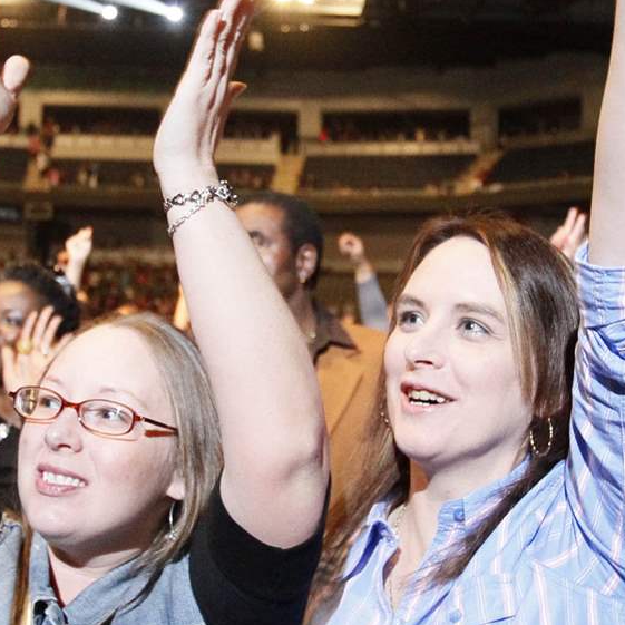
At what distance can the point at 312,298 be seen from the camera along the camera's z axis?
4.04m

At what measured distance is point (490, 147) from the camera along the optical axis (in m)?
28.1

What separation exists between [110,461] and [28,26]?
79.9 feet

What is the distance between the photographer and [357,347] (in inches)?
152

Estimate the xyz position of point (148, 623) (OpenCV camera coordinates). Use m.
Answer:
(-0.19, 0.36, 1.45)

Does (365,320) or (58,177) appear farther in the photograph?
(58,177)

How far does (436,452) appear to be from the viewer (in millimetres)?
1564

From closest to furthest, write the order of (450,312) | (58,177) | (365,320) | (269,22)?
(450,312) < (365,320) < (269,22) < (58,177)

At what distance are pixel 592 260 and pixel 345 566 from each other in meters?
0.59

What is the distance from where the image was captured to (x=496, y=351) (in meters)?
1.57

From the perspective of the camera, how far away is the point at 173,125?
141cm

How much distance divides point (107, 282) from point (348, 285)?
5457 millimetres

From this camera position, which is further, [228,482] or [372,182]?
[372,182]

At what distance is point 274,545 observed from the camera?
4.40 feet

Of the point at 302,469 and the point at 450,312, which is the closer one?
the point at 302,469

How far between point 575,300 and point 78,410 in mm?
662

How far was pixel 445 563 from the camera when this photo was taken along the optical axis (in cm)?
151

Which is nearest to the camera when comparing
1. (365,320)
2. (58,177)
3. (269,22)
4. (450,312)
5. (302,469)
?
(302,469)

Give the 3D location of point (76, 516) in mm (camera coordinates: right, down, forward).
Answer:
(-292, 252, 1535)

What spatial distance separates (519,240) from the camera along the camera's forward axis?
64.9 inches

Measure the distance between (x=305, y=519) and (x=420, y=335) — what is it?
0.36 m

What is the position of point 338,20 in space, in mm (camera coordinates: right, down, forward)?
(458, -5232, 22292)

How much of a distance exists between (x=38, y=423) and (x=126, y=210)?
2768cm
